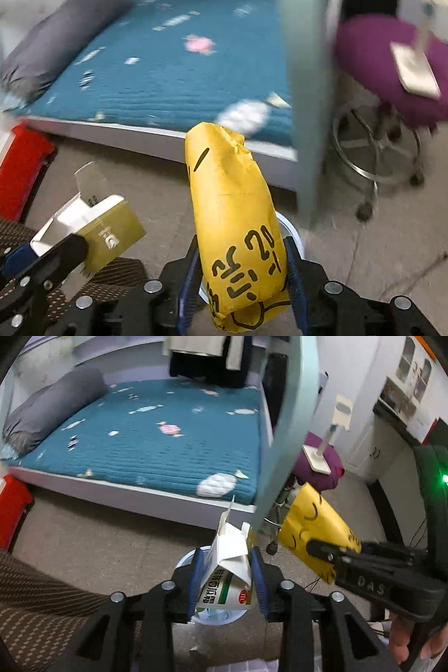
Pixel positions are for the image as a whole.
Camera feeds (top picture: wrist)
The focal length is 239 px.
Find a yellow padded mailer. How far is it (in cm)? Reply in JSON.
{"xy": [231, 216], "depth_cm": 9.3}
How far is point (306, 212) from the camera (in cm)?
56.6
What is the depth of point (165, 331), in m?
0.06
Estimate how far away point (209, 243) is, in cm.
9.0
